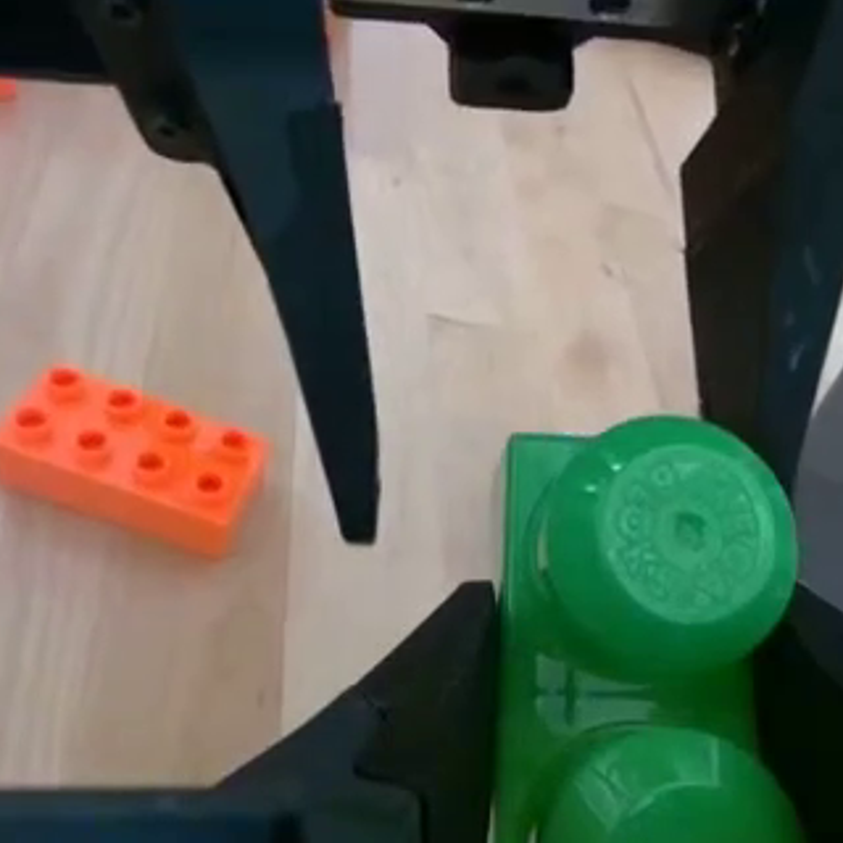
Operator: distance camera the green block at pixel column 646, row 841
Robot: 7.5 centimeters.
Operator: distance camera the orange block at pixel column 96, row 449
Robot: 22.1 centimeters.
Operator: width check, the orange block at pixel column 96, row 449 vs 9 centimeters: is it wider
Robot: No.
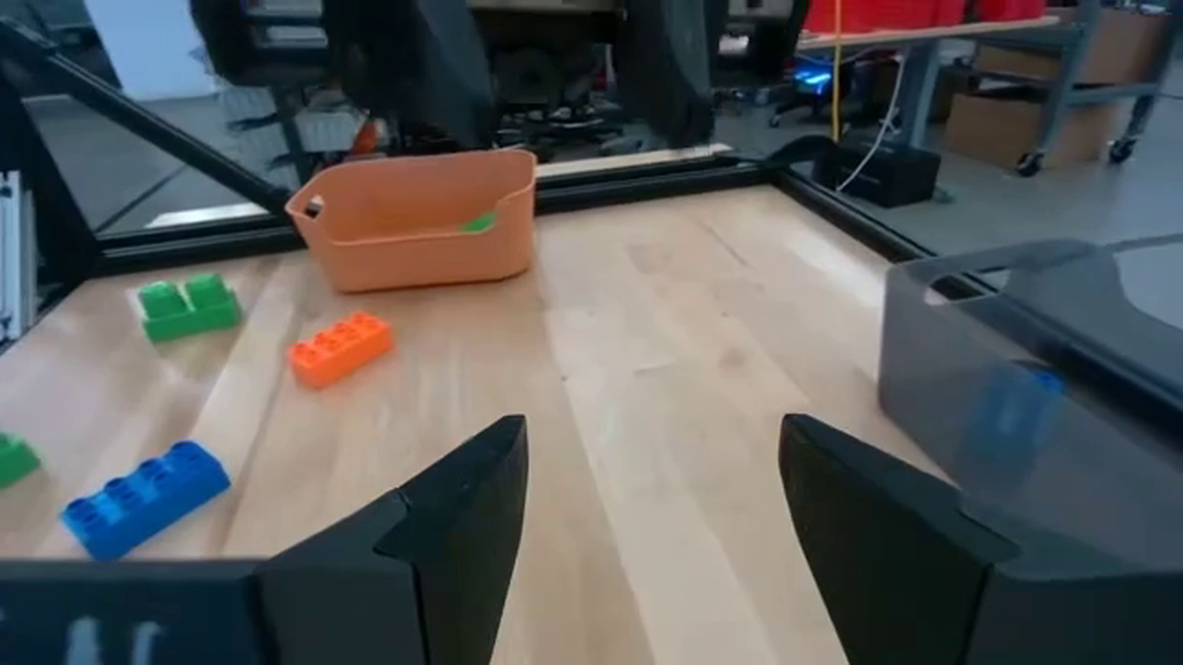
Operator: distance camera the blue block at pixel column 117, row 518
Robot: 28.6 centimeters.
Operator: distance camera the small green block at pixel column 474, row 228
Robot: 52.1 centimeters.
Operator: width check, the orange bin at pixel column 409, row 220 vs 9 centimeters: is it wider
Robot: Yes.
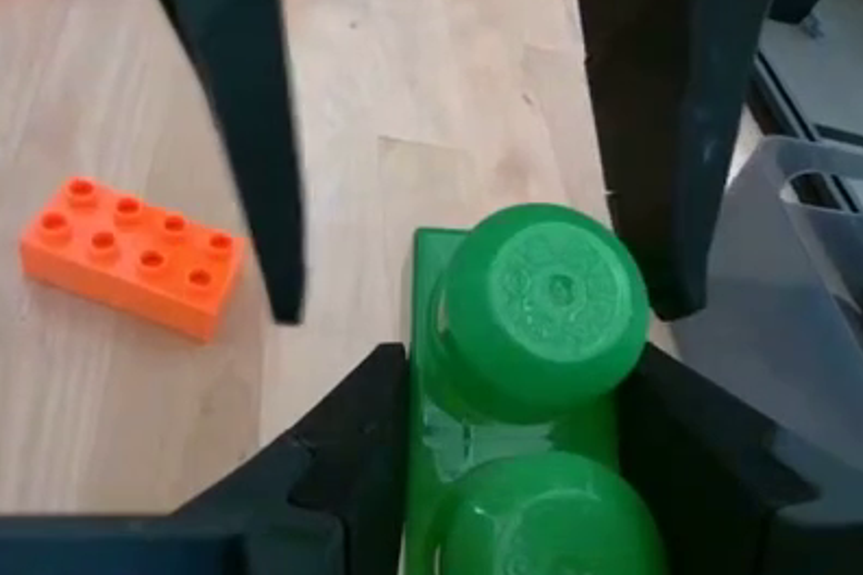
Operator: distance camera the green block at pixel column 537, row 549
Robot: 7.5 centimeters.
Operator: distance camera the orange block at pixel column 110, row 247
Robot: 22.0 centimeters.
